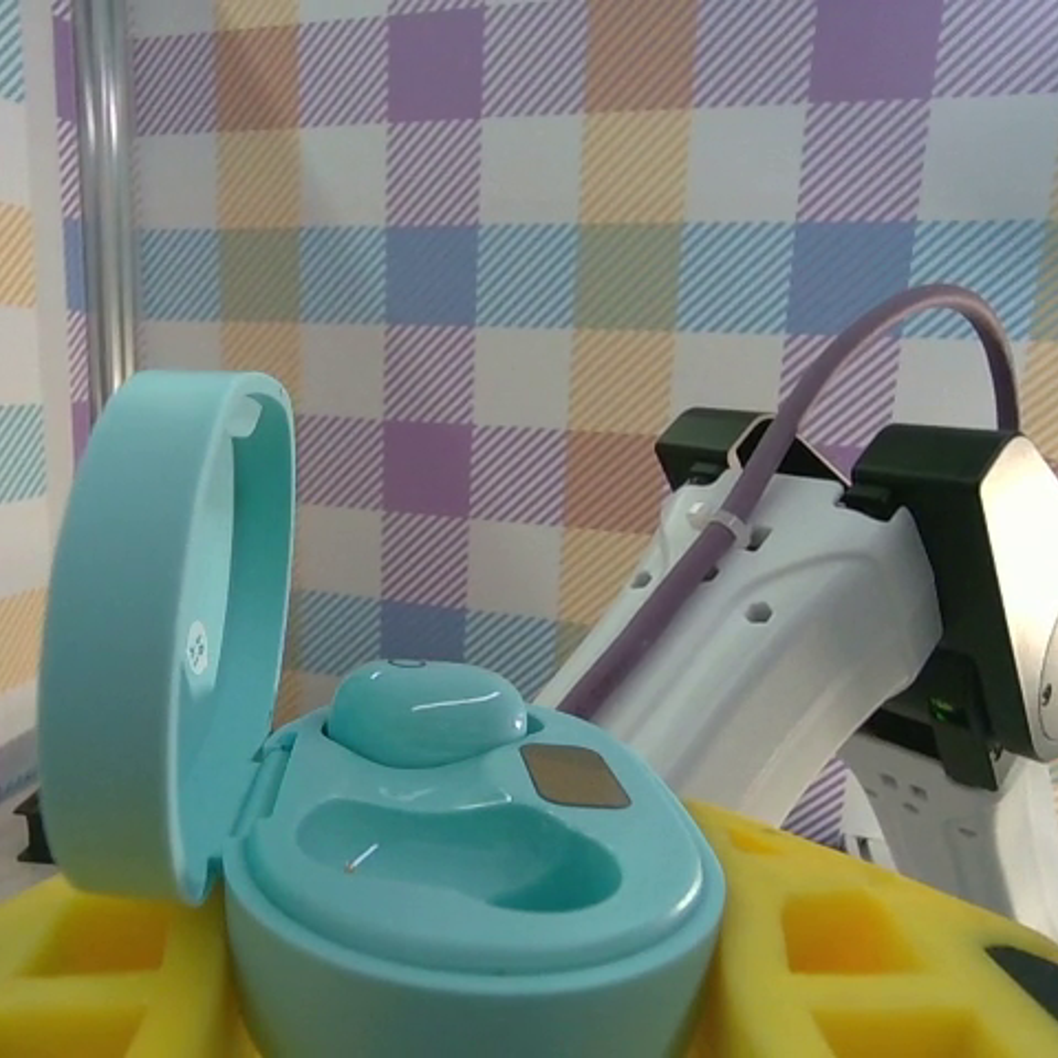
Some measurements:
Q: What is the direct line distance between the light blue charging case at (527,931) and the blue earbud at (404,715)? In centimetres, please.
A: 3.3 cm.
